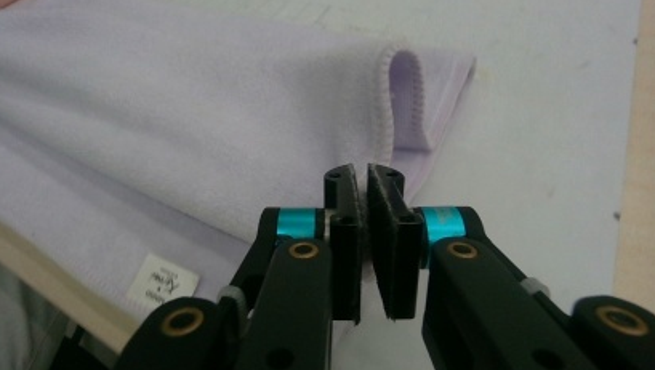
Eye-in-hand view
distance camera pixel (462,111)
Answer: Roughly 18.7 centimetres from the viewpoint.
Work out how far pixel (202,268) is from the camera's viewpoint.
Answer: About 15.2 centimetres.
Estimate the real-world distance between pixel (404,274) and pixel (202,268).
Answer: Around 10.5 centimetres.
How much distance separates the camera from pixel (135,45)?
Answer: It's about 22.2 centimetres away.
